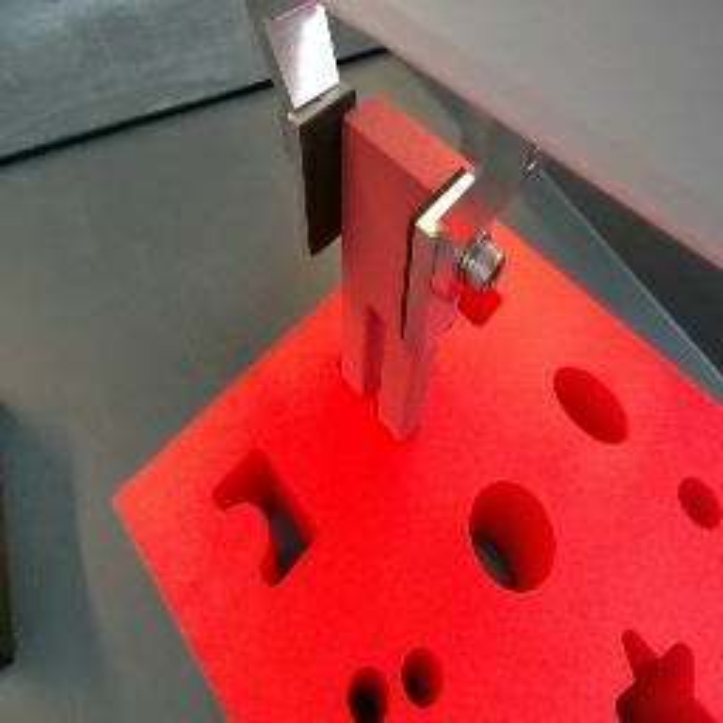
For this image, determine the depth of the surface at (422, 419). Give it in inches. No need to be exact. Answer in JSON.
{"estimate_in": 8}
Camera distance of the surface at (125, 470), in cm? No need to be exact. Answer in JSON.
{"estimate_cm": 24}
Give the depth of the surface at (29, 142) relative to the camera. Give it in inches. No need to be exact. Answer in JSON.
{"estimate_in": 13}
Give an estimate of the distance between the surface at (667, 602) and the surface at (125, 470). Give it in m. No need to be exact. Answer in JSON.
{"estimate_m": 0.26}
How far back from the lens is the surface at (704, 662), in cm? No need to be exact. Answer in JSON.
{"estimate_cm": 16}
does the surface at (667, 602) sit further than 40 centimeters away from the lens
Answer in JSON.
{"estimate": false}
